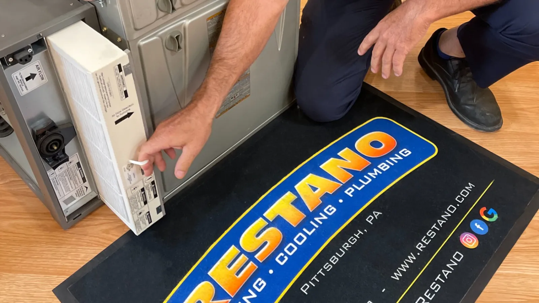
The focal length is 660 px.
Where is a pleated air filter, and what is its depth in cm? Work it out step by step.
Location: (106, 122)
Edges: (76, 23), (142, 230)
Apparent span = √((142 − 76)² + (230 − 23)²) = 217 px
Actual span ≈ 52.0 cm
Distance = focal length × actual span ÷ apparent span = 660 × 52.0 ÷ 217 = 158.2 cm
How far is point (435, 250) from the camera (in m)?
1.889
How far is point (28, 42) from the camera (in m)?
1.490
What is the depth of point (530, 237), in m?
1.930
